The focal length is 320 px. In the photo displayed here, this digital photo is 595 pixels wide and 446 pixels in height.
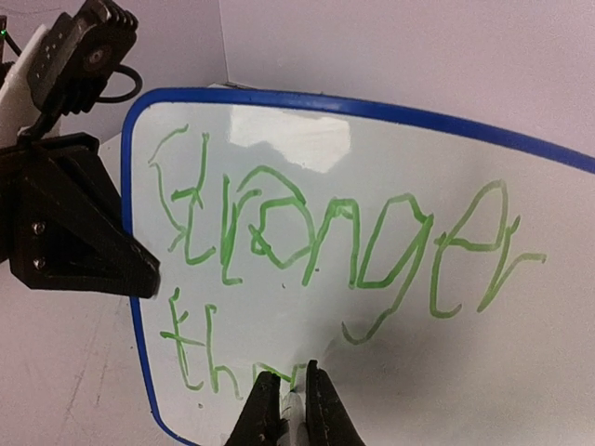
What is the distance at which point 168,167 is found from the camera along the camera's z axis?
12.0 cm

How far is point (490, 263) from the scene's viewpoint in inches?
3.84

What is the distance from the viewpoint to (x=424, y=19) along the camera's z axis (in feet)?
1.148

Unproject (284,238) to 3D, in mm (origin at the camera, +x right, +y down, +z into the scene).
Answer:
(-2, 5, 115)

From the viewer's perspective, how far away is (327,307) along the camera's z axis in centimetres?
11.8

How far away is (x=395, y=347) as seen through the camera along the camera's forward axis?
0.115 m

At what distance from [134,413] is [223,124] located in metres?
0.231

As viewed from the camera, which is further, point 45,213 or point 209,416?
point 209,416

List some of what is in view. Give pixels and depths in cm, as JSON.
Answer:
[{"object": "whiteboard", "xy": [503, 372], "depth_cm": 10.6}]

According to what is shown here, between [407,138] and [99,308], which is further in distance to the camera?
[99,308]

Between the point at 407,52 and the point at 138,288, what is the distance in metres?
0.453

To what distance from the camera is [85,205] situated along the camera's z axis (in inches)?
4.84

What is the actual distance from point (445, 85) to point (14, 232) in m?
0.493

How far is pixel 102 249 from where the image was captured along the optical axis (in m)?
0.125

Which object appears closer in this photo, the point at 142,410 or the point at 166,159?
the point at 166,159

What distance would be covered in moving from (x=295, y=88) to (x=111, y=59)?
0.500m

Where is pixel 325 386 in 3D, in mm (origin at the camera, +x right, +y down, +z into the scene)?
(10, 45, 80)

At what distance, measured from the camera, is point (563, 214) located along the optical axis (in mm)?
85
